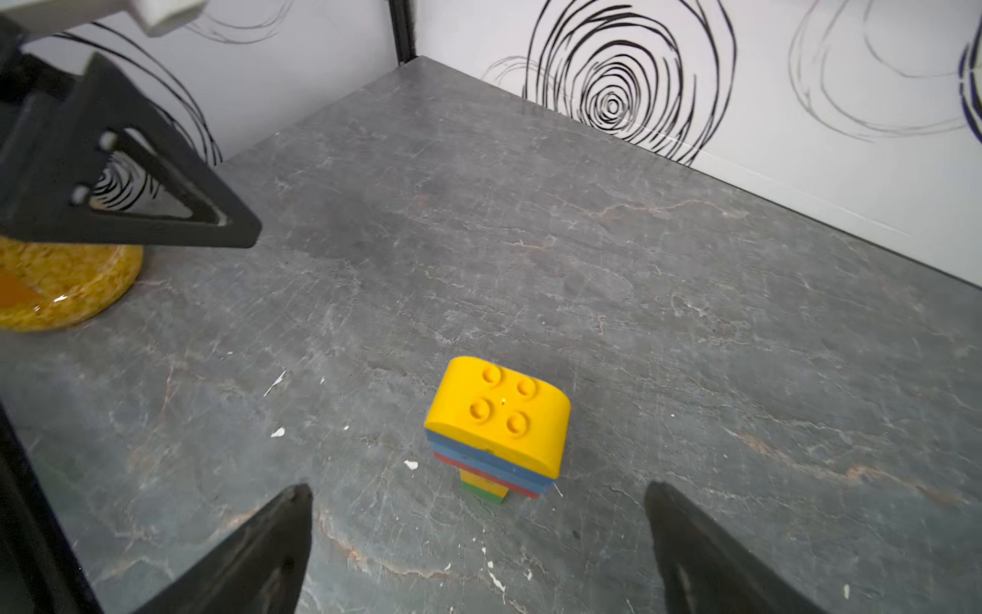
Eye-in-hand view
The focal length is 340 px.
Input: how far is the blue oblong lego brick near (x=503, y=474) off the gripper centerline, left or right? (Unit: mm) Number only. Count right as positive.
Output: 10
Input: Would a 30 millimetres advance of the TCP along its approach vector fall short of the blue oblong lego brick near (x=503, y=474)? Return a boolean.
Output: True
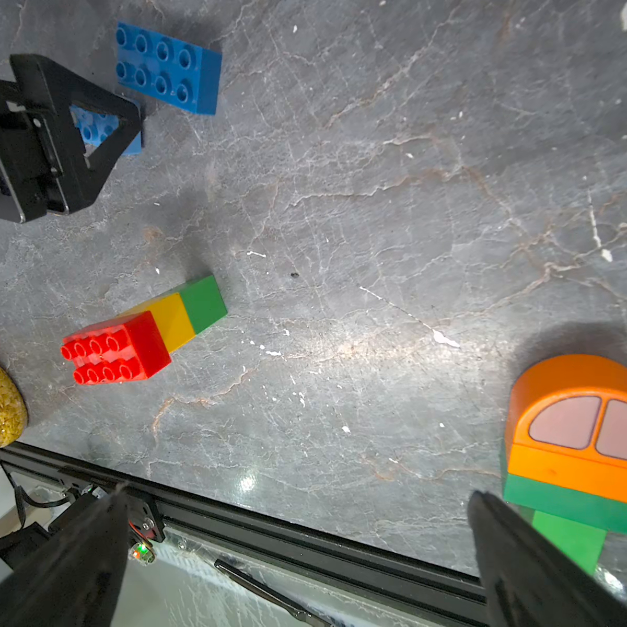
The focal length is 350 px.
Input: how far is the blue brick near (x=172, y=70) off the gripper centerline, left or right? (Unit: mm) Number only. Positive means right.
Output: -77
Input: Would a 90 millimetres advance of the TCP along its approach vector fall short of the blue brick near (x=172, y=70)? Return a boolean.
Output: True
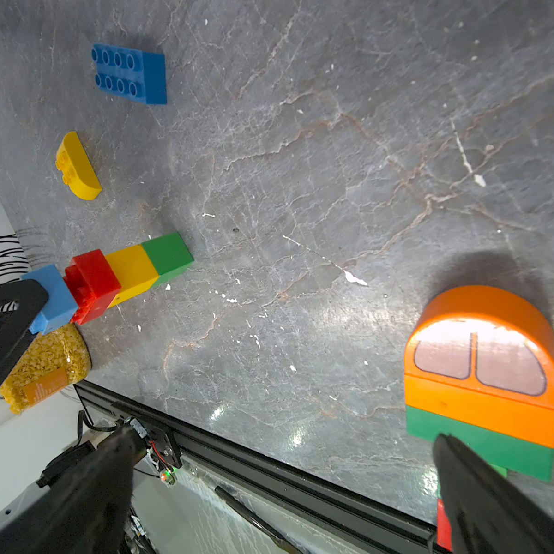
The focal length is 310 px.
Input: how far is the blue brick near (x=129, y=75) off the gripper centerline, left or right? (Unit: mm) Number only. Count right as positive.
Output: -119
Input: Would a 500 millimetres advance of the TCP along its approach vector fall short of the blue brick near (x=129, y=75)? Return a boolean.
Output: False
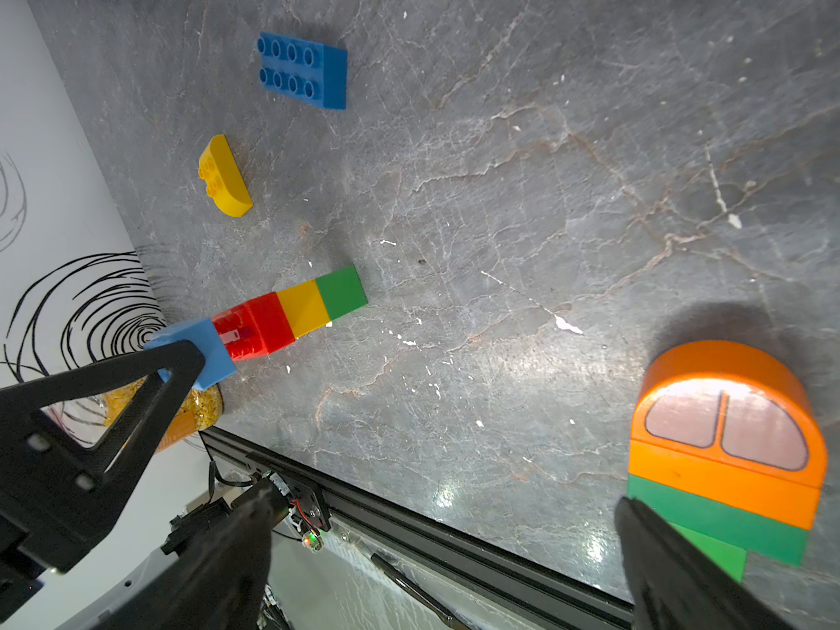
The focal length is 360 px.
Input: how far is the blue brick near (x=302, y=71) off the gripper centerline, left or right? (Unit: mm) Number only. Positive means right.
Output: -93
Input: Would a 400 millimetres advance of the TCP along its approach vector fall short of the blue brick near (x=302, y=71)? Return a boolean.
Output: False
